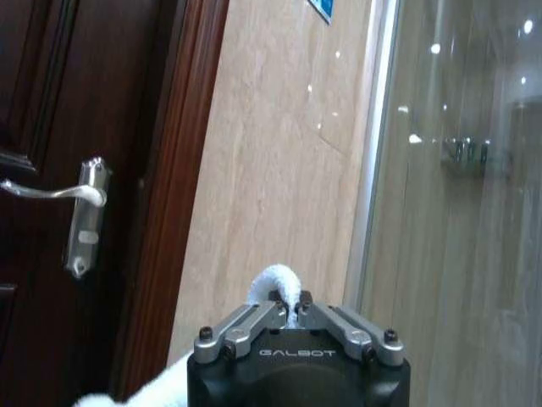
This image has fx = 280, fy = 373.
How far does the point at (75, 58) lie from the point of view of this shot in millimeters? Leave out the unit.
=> 423
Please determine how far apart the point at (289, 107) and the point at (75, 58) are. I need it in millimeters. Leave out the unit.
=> 380
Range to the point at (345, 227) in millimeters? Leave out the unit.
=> 736
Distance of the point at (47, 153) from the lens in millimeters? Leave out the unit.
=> 407
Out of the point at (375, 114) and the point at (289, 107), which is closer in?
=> point at (289, 107)
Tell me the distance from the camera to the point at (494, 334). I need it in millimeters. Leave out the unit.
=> 544
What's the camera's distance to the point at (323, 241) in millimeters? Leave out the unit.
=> 675
